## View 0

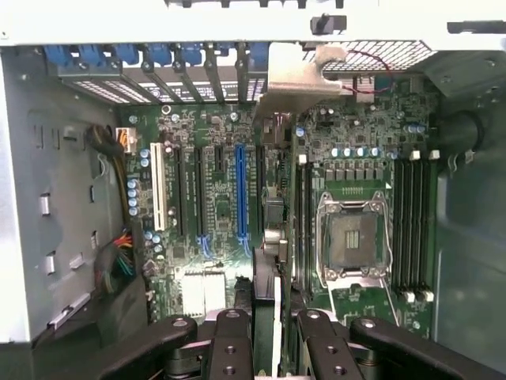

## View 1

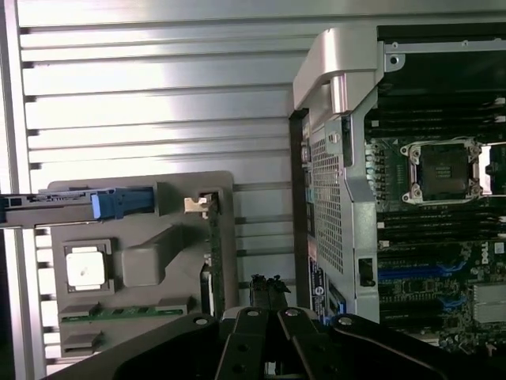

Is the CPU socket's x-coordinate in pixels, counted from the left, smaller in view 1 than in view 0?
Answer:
No
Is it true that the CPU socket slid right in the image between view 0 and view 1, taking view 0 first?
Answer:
Yes
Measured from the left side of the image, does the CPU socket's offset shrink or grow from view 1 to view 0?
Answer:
Shrink
